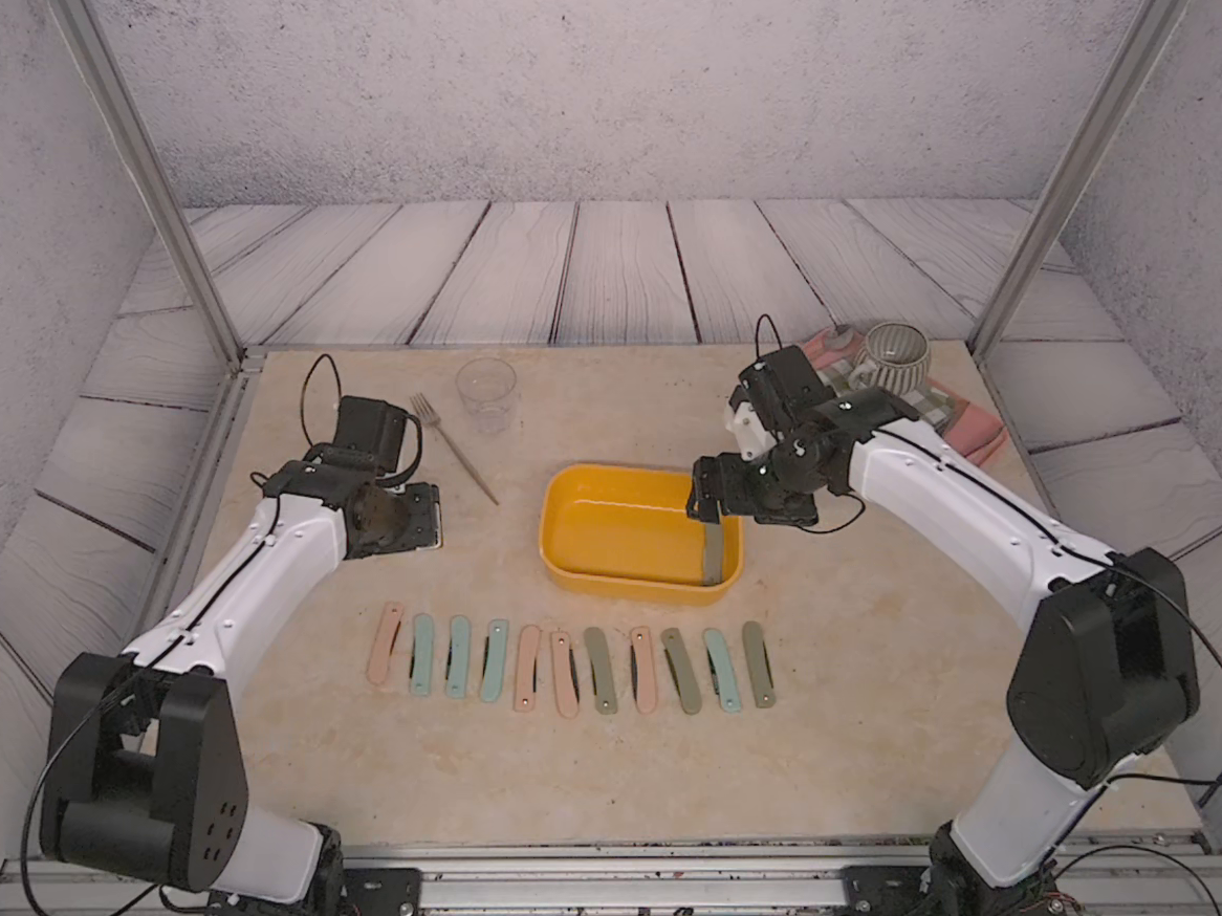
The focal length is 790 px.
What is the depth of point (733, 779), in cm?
83.0
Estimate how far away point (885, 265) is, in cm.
116.6
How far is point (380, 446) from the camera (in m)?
0.712
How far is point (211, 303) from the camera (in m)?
1.177
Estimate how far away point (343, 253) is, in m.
1.141
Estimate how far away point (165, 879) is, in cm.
43.2
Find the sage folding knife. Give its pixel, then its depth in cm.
(753, 637), 93.0 cm
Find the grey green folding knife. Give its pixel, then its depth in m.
(675, 652), 0.918 m
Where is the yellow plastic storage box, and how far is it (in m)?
(614, 533), 1.024 m
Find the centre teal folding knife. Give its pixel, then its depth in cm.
(723, 674), 89.2 cm
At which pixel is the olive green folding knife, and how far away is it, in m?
(595, 653), 0.919 m
